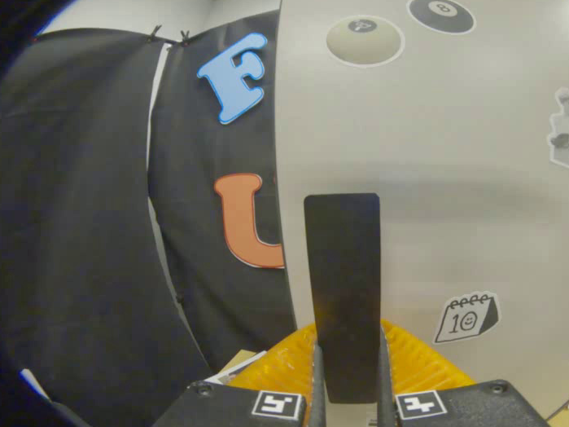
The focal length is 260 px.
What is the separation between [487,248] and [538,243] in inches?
1.73

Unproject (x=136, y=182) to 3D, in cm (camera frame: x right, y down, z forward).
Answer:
(-50.0, -11.7, 75.8)

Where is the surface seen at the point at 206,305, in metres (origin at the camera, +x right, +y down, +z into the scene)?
(-0.277, 0.339, 0.801)

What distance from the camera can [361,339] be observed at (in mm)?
114

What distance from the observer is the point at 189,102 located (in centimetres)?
79.8

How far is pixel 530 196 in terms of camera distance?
0.368 feet

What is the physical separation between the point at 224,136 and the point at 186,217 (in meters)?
0.303

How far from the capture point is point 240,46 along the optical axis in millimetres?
745

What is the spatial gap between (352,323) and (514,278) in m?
0.121

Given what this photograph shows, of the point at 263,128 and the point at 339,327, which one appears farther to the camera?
the point at 263,128

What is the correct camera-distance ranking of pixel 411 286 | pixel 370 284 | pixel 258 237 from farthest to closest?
pixel 258 237 > pixel 411 286 > pixel 370 284

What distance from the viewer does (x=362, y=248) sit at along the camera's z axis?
0.113 metres

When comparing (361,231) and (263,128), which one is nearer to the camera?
(361,231)

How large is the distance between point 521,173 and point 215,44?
1.072m

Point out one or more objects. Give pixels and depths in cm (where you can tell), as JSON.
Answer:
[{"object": "pale cabinet door", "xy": [470, 168]}, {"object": "dark handle", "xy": [342, 290], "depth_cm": 11.6}, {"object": "small calendar sticker", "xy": [466, 318], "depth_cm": 13.4}]

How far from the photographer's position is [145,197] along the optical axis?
0.788m

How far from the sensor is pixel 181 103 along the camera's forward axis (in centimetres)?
80.3

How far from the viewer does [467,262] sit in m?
0.132
